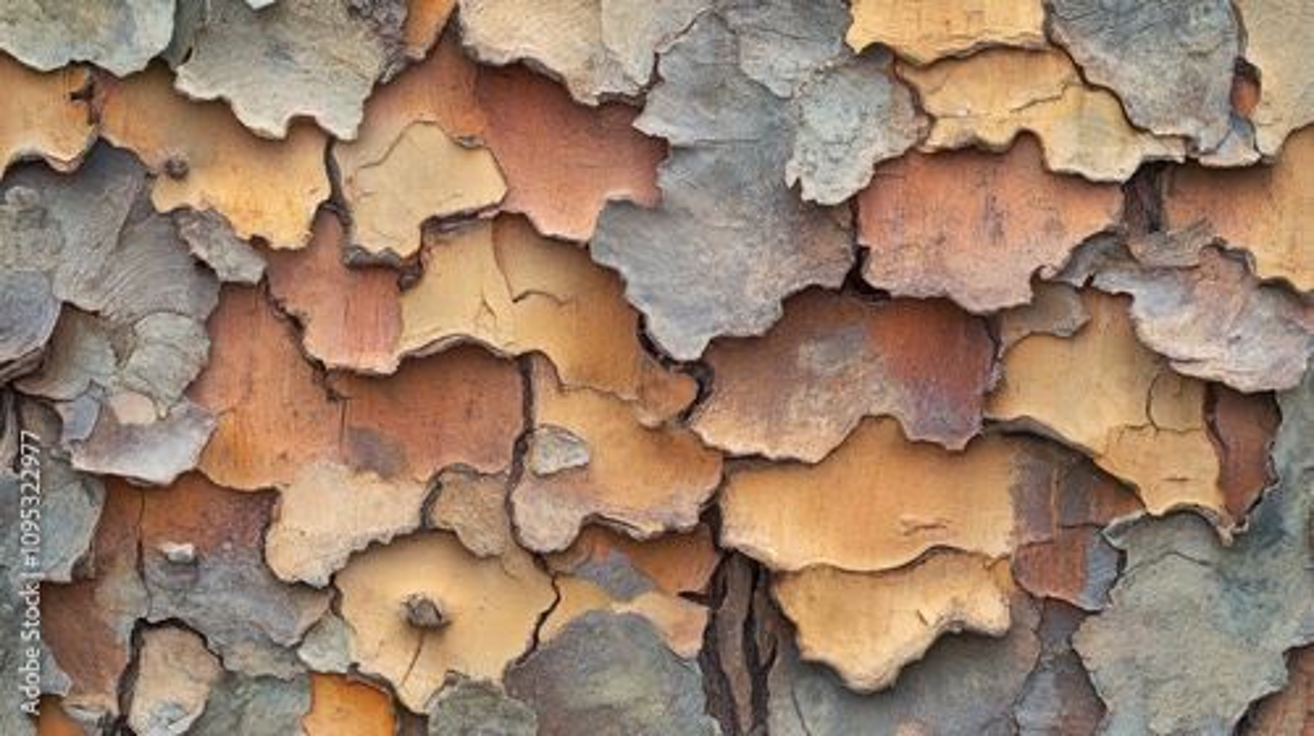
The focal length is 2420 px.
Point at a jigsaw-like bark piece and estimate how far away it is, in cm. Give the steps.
Position in the image: (718, 206)
Edges: (713, 17), (721, 335)
Size in pixels = sqrt((721 - 713)**2 + (335 - 17)**2) = 318 px
Real size ~ 7.0 cm
Depth = focal length * real size / size in pixels = 2420 * 7.0 / 318 = 53.3 cm
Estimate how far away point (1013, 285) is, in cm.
53.0
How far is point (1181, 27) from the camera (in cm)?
52.4
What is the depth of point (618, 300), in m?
0.546
